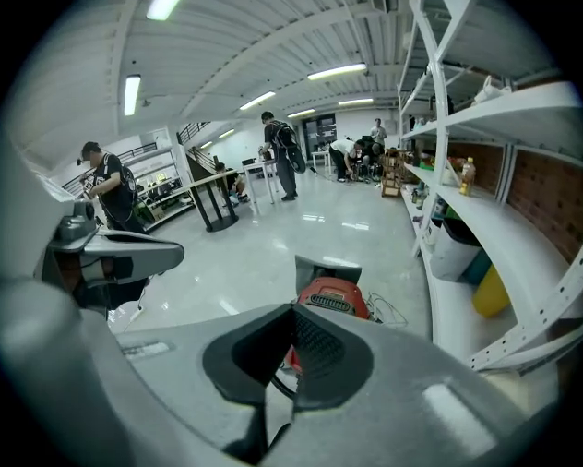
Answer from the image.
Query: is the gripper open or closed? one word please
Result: open
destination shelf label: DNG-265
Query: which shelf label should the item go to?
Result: shelf DNG-265
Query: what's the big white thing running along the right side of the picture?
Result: it's a white metal shelving unit.
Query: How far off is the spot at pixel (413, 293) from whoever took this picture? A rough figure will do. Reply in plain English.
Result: The spot at pixel (413, 293) sits 676 millimetres from the camera.
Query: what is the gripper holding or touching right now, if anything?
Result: nothing, it looks empty
